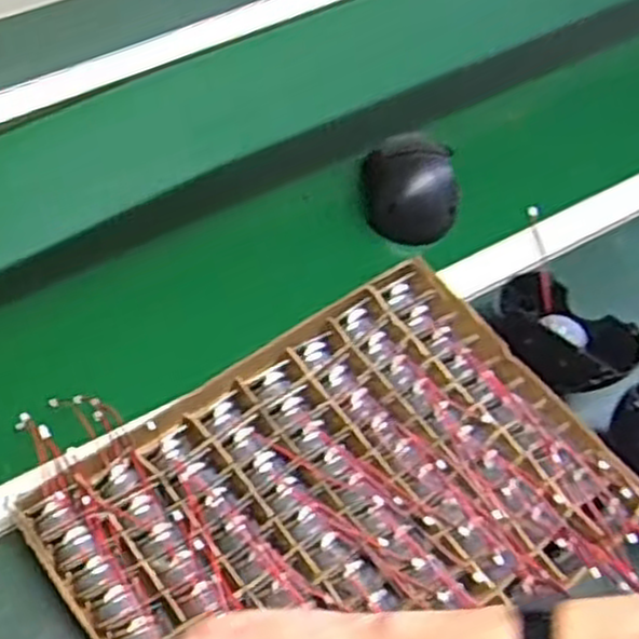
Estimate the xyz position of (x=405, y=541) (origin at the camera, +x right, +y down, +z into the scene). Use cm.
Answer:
(6.6, 18.2, 66.5)

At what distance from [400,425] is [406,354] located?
7.3 cm

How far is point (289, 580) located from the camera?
62.5 centimetres

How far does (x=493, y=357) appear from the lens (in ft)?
2.583

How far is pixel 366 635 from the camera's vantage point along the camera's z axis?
0.464 m

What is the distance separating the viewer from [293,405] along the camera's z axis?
2.336ft

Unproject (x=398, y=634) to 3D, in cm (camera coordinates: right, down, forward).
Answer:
(4.3, 18.0, 45.9)

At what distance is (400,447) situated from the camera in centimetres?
71.0

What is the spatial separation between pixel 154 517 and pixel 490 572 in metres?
0.274

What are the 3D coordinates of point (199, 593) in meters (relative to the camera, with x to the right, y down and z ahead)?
(-0.094, 0.214, 0.602)

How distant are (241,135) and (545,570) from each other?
0.648 m

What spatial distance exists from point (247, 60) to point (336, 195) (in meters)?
0.287

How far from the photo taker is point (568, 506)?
71.8 centimetres

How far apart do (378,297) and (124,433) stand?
11.13 inches

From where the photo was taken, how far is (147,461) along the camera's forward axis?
0.646m

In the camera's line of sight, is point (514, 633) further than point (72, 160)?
No

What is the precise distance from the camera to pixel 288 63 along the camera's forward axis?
3.644 ft

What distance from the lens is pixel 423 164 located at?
888 millimetres
